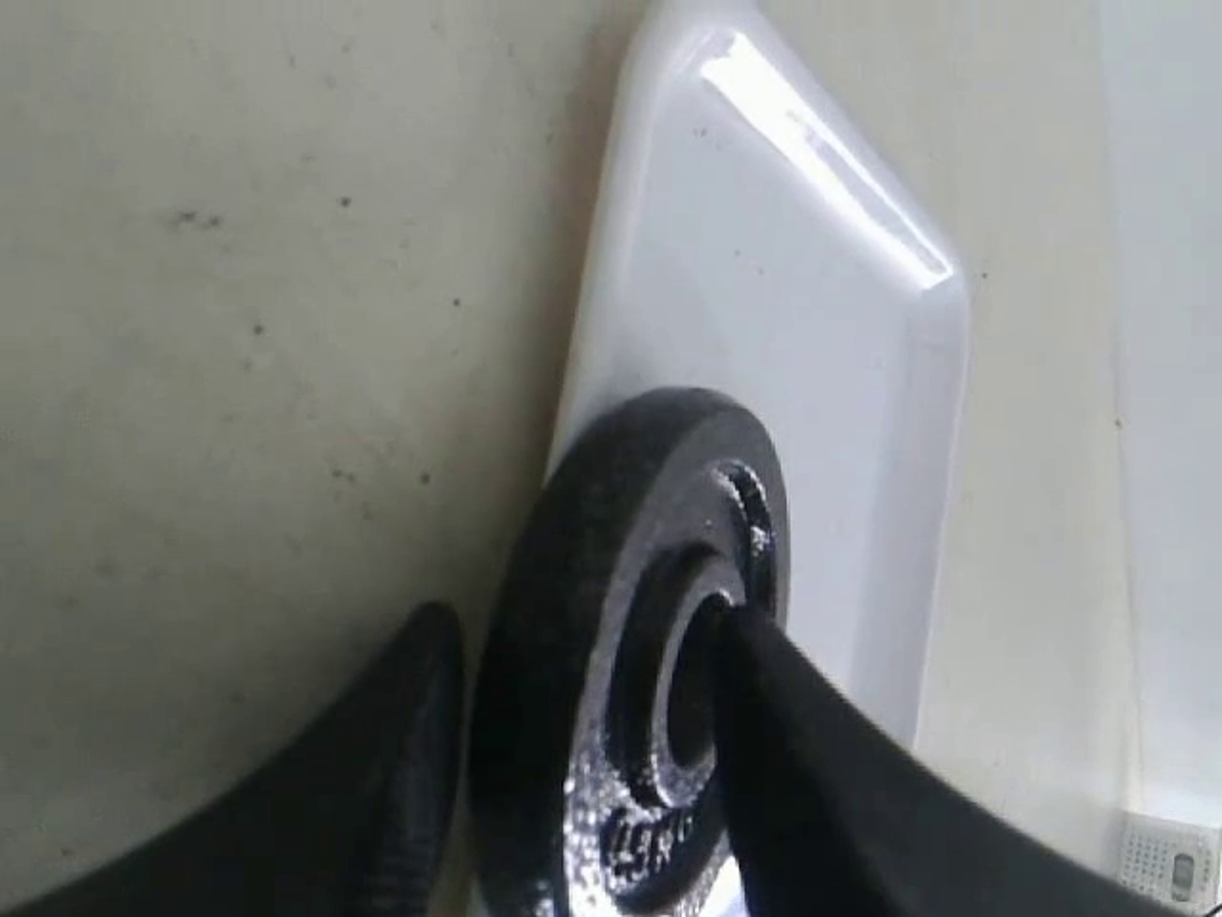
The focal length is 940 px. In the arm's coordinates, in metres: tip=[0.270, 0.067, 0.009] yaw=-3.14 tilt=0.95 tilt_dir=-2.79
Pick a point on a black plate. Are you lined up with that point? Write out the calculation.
Black plate: at (611, 746)
Where the gripper would land if it went straight down: (588, 664)
Error right in the picture: about 0.009 m
Error up in the picture: about -0.015 m
Picture right, in the arm's axes = (cos(yaw), sin(yaw)) = (cos(-3.14), sin(-3.14)) = (-1.000, -0.002)
Picture up, in the arm's axes = (-sin(yaw), cos(yaw)) = (0.002, -1.000)
Move = error right * picture right + error up * picture up = 0.009 * (-1.000, -0.002) + (-0.015) * (0.002, -1.000) = (-0.009, 0.015) m
Target = tip + move = (0.270, 0.067) + (-0.009, 0.015) = (0.261, 0.082) m
Length of the move = sqrt((-0.009)^2 + 0.015^2) = 0.017 m
Lined up (within 0.02 m)? 0.017 < 0.02, so yes
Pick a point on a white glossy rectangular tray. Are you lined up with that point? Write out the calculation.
White glossy rectangular tray: at (802, 323)
Where the gripper would land if it went straight down: (588, 664)
Error right in the picture: about 0.118 m
Error up in the picture: about 0.047 m
Picture right, in the arm's axes = (cos(yaw), sin(yaw)) = (cos(-3.14), sin(-3.14)) = (-1.000, -0.002)
Picture up, in the arm's axes = (-sin(yaw), cos(yaw)) = (0.002, -1.000)
Move = error right * picture right + error up * picture up = 0.118 * (-1.000, -0.002) + 0.047 * (0.002, -1.000) = (-0.118, -0.047) m
Target = tip + move = (0.270, 0.067) + (-0.118, -0.047) = (0.152, 0.020) m
Length of the move = sqrt((-0.118)^2 + (-0.047)^2) = 0.127 m
Lined up (within 0.02 m)? 0.127 >= 0.02, so no
